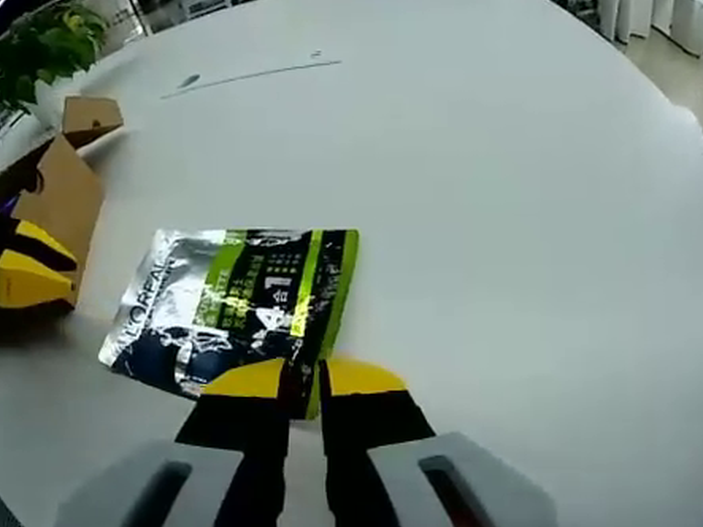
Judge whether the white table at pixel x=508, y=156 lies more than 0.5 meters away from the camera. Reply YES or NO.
NO

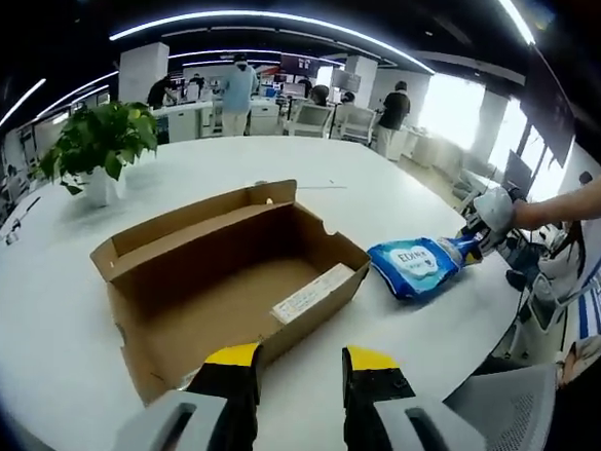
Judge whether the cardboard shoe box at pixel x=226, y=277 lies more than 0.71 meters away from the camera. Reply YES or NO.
NO

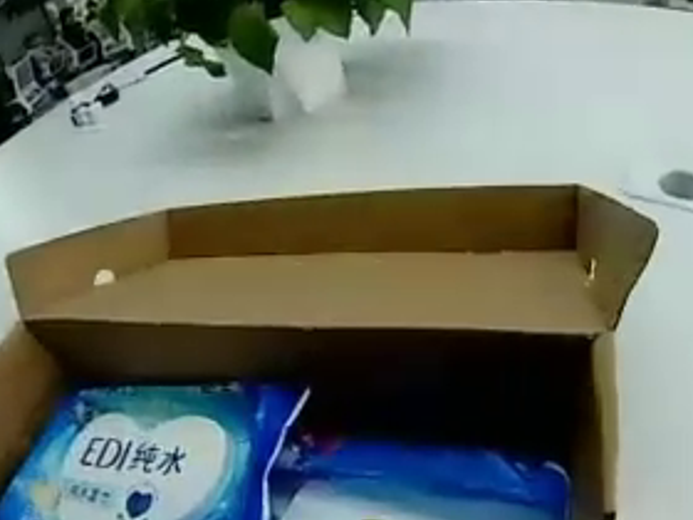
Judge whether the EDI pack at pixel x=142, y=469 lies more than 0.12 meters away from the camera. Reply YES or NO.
YES

